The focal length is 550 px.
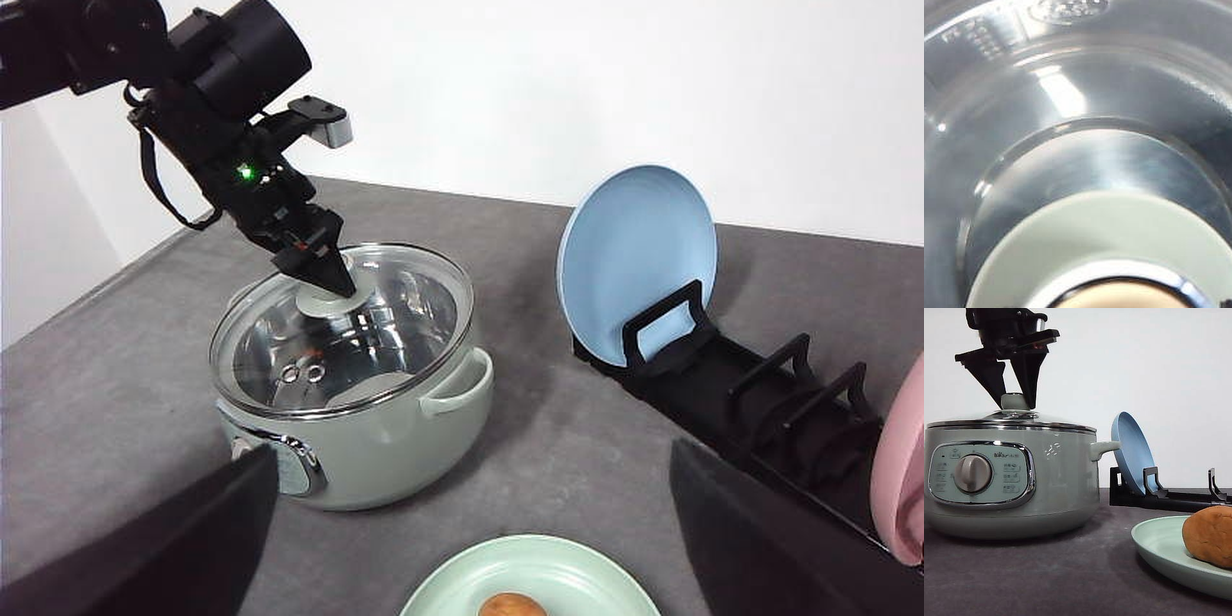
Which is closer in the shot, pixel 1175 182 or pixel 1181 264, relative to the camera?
pixel 1181 264

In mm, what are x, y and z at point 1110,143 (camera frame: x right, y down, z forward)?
(16, -5, 267)

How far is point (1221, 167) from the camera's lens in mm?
261

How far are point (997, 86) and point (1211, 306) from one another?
0.484ft

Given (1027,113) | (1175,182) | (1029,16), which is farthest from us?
(1175,182)

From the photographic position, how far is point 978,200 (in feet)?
0.841

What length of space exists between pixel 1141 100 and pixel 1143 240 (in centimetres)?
13.4

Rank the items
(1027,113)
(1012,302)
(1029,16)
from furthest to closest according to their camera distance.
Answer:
(1027,113)
(1029,16)
(1012,302)

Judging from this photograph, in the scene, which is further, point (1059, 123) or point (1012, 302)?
point (1059, 123)

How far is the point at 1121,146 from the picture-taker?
0.268 m

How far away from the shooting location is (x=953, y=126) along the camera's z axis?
225 mm

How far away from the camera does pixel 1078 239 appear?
131 mm

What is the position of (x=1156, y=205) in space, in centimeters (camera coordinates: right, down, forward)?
(2.0, 1.4, 14.1)

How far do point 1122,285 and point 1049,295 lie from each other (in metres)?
0.014

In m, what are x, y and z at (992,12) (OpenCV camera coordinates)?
(-0.027, -0.045, 0.181)

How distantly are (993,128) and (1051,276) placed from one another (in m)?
0.134

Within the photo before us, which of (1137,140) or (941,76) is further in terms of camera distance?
(1137,140)

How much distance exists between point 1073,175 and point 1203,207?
6.6cm

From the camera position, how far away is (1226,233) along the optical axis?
0.264 meters

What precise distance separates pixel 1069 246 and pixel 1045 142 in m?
0.134

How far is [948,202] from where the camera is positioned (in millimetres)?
243

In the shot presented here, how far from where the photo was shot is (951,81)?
0.204 metres

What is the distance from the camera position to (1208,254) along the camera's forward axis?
0.143 metres
